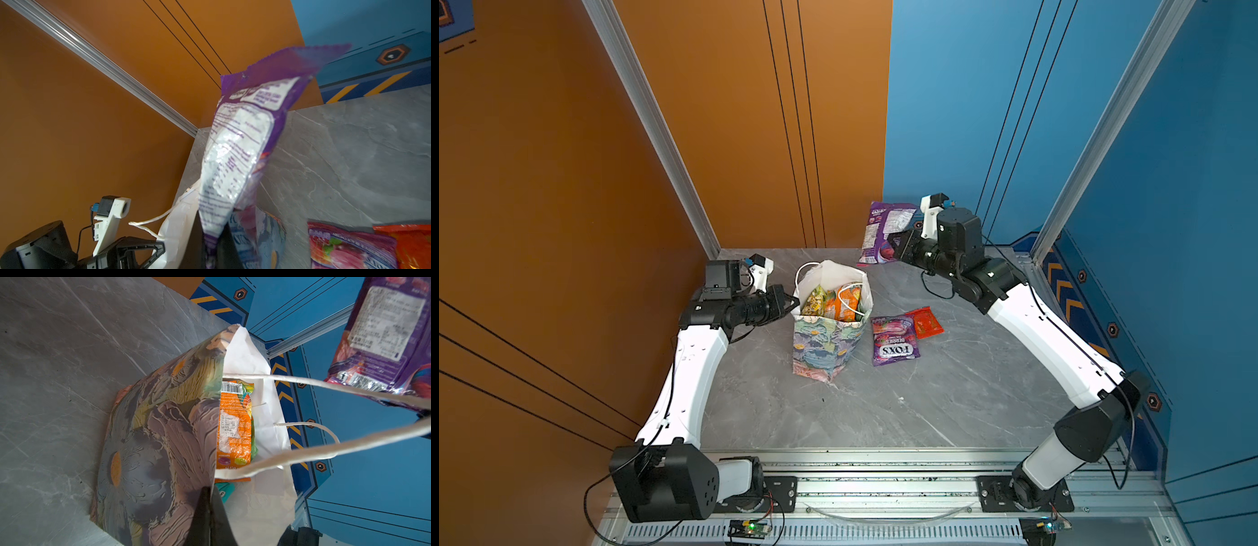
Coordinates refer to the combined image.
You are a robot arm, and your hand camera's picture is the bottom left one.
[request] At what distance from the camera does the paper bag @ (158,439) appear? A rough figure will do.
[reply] 12 centimeters, roughly.
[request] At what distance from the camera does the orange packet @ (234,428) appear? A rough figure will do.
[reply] 22 centimeters, roughly.
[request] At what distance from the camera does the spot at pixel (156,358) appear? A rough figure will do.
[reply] 37 centimeters, roughly.
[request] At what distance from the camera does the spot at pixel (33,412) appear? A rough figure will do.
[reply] 22 centimeters, roughly.
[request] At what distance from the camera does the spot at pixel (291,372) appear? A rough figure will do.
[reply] 83 centimeters, roughly.
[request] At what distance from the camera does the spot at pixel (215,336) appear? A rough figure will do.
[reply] 11 centimeters, roughly.
